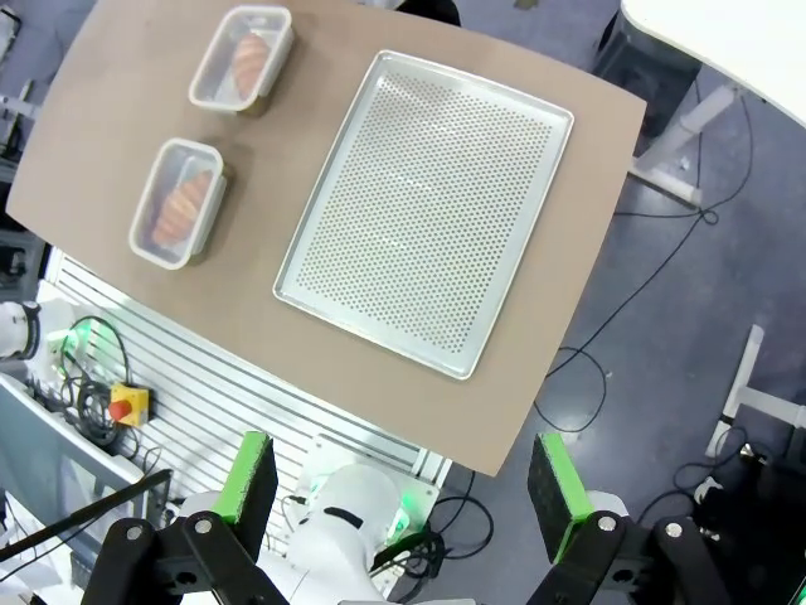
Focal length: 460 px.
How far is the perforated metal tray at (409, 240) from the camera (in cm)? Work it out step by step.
True size ~ 30.8 cm
Edges: (325, 165), (523, 249)
Size in pixels = sqrt((523 - 325)**2 + (249 - 165)**2) = 215 px
Distance = focal length * true size / size in pixels = 460 * 30.8 / 215 = 65.9 cm
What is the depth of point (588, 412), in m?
1.435
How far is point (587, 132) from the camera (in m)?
0.581
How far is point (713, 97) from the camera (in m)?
0.776
